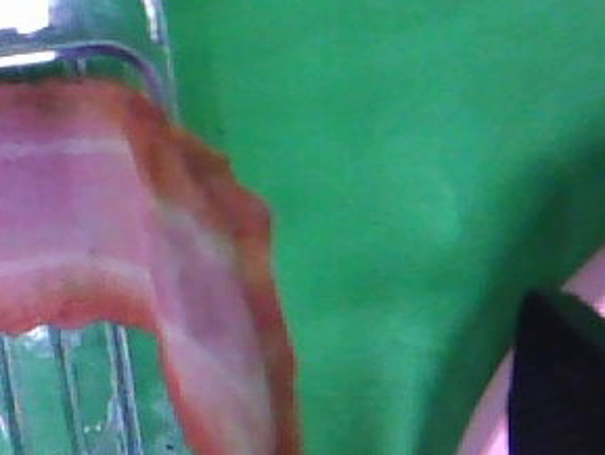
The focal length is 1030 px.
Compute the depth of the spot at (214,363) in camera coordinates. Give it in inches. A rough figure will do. 5
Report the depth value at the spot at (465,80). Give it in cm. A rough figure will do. 20
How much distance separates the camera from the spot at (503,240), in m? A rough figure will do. 0.21
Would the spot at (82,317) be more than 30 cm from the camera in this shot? No.
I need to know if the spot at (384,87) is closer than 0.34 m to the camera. Yes.
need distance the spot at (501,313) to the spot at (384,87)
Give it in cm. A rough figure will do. 5
